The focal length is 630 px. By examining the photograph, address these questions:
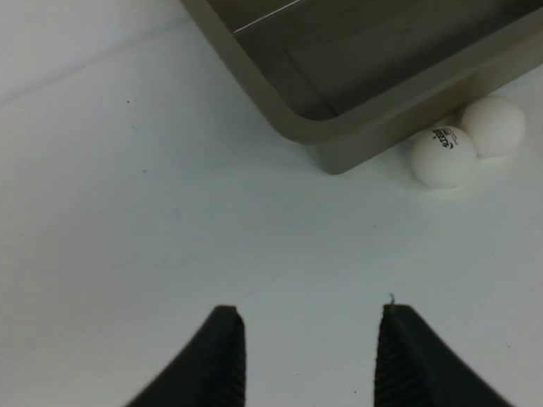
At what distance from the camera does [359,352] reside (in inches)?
14.23

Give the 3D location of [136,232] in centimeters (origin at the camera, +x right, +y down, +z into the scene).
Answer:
(-9.0, 2.0, 42.7)

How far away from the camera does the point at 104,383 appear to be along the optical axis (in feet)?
1.229

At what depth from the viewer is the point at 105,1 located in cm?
48.1

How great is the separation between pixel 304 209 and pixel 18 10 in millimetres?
247

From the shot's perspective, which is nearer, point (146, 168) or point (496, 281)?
point (496, 281)

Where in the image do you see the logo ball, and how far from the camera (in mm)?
(442, 156), 381 mm

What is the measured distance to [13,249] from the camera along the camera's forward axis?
0.434 m

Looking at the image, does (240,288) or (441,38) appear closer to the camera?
(240,288)

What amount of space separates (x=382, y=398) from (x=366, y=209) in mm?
304

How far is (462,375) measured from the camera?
0.090 metres

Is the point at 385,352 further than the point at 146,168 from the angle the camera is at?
No

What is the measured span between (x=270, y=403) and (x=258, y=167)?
6.40 inches

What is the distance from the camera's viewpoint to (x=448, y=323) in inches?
14.26

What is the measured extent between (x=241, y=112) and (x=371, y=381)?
0.719 ft

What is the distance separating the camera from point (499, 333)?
1.164ft

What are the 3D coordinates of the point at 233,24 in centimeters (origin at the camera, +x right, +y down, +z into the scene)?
(-3.0, -14.4, 50.7)

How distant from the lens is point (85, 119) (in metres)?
0.489
